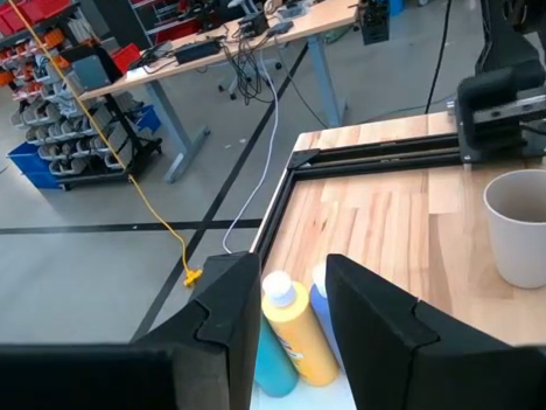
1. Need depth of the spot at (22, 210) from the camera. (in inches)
125.0 in
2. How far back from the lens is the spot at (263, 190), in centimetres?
229.2 cm
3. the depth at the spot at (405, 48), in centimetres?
322.8 cm
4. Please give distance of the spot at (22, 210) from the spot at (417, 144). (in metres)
3.473 m
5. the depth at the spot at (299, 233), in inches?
25.5 in
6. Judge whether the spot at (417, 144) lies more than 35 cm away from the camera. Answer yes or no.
Yes
